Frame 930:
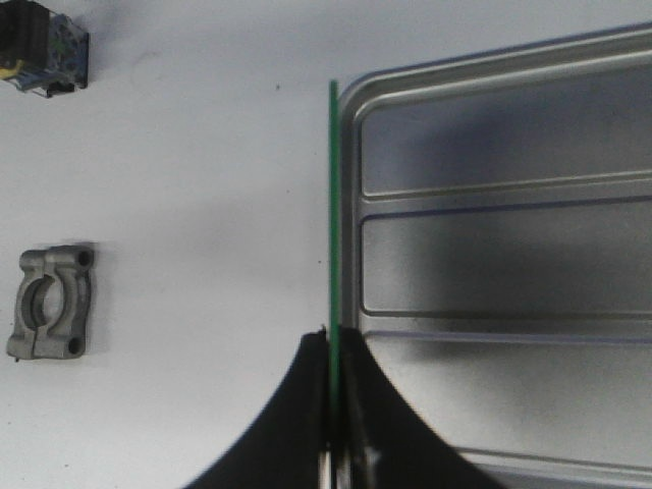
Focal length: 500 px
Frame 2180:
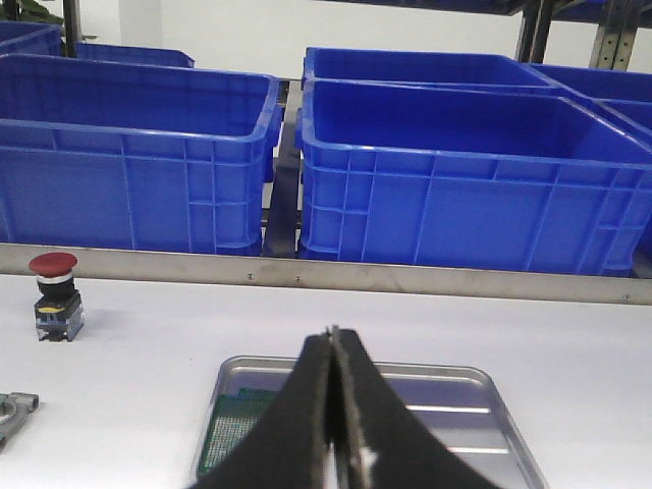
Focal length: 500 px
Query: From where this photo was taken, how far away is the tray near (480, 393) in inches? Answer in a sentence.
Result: Its depth is about 17.2 inches.
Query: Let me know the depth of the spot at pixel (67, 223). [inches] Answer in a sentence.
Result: It's about 22.7 inches away.
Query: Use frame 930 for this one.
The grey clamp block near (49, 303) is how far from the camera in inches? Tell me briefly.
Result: Estimated at 9.9 inches.
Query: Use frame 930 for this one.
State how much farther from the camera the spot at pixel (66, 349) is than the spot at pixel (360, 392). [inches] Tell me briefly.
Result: Roughly 5.8 inches farther from the camera.
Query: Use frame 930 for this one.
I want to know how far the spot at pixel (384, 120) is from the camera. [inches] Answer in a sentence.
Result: I'd estimate 7.9 inches.
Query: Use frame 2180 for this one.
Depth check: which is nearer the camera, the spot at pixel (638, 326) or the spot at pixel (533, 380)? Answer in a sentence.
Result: It looks like the spot at pixel (533, 380) is nearer.
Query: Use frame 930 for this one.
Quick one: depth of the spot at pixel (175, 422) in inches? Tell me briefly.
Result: 8.6 inches, roughly.
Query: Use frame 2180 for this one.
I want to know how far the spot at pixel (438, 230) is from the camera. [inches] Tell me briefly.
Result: 23.1 inches from the camera.
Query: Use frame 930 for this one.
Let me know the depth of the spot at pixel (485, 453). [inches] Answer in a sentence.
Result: It's roughly 6.6 inches from the lens.
